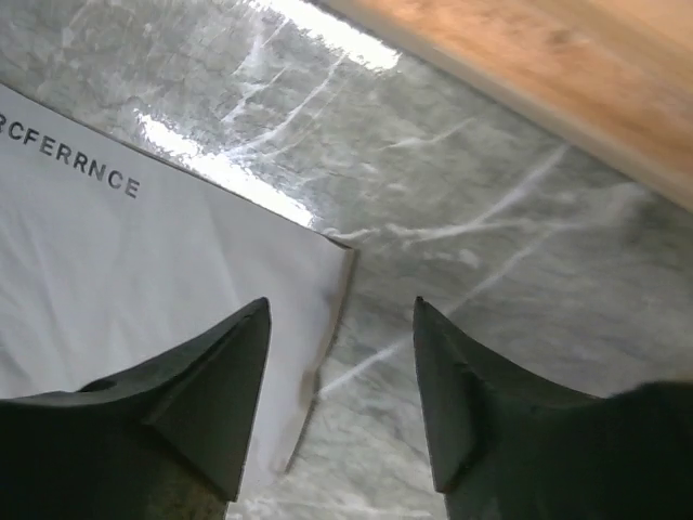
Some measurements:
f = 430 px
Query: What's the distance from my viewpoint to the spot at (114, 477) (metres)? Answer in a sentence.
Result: The spot at (114, 477) has a depth from the camera of 0.060 m.
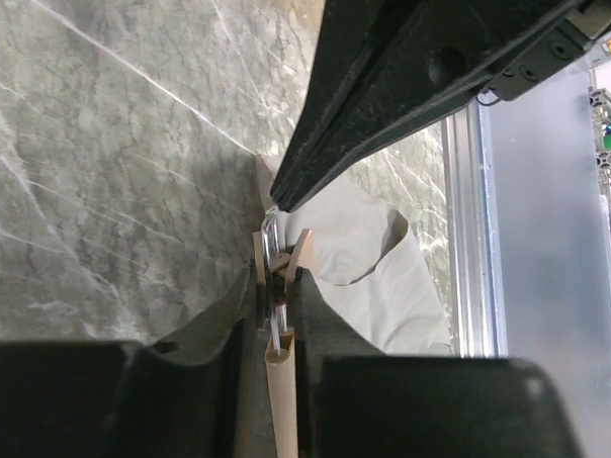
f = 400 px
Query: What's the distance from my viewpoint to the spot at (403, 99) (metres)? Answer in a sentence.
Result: The spot at (403, 99) has a depth from the camera of 0.093 m.
